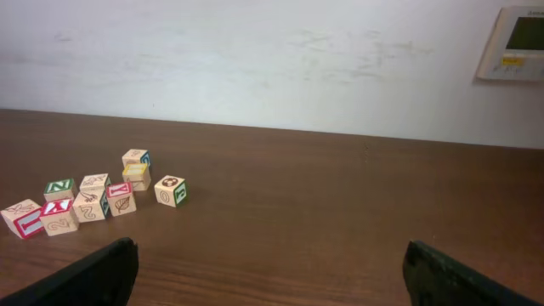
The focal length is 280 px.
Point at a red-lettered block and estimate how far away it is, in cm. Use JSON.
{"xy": [21, 213], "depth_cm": 31.8}
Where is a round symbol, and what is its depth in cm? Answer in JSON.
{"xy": [168, 182], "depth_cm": 38.9}
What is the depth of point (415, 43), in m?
0.529
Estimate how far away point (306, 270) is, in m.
0.299
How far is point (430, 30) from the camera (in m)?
0.515
